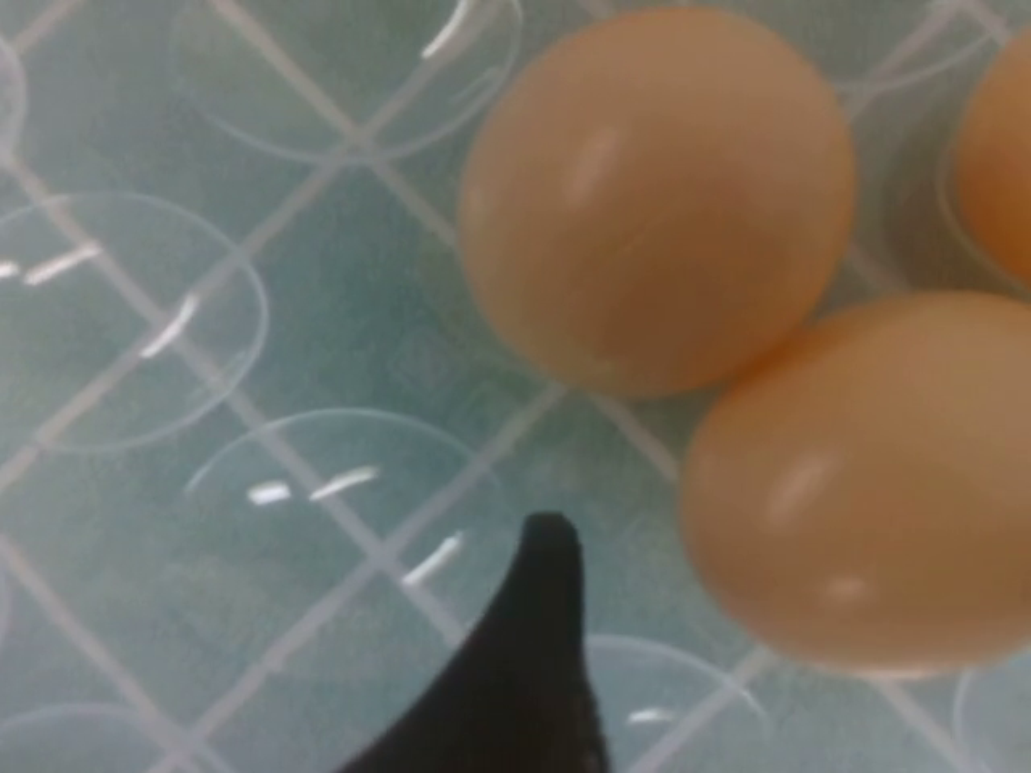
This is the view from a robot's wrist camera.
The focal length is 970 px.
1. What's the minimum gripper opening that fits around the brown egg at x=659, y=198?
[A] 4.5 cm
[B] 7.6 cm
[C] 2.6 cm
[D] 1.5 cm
A
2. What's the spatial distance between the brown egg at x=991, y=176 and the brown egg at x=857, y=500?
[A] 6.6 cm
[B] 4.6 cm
B
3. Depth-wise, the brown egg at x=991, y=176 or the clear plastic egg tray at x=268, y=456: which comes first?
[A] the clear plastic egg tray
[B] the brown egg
B
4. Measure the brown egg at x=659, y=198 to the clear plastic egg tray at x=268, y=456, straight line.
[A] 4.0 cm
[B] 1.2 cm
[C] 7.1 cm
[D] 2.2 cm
C
